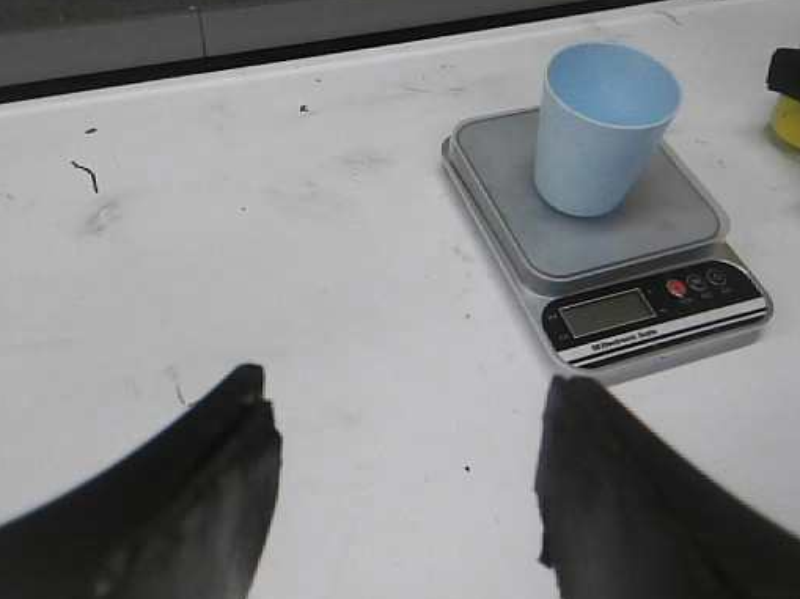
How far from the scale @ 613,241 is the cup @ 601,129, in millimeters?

approx. 85 mm

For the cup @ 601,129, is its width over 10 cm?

no

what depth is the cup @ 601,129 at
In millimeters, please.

approx. 403 mm

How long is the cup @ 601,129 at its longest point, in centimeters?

approx. 10.2 cm

